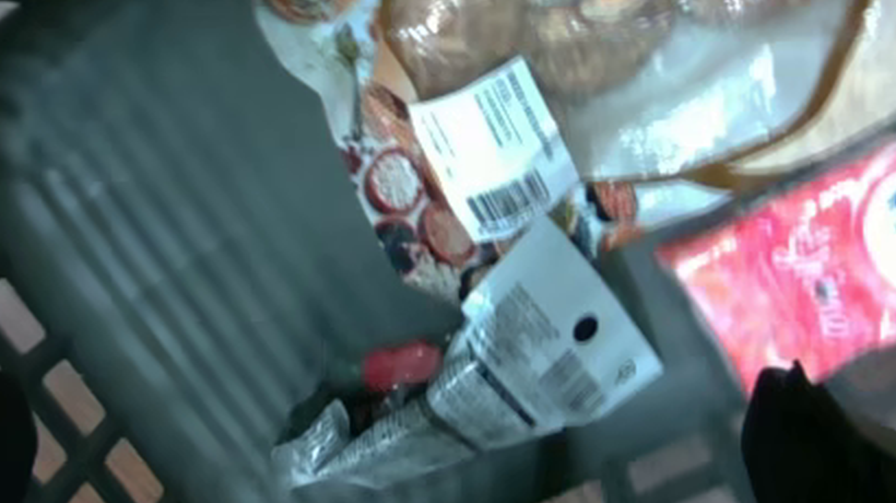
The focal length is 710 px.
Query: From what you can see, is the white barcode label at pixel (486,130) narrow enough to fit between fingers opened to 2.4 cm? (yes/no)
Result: no
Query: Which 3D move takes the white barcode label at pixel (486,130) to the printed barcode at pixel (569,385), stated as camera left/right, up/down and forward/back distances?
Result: right 3.1 cm / down 8.3 cm / forward 2.6 cm
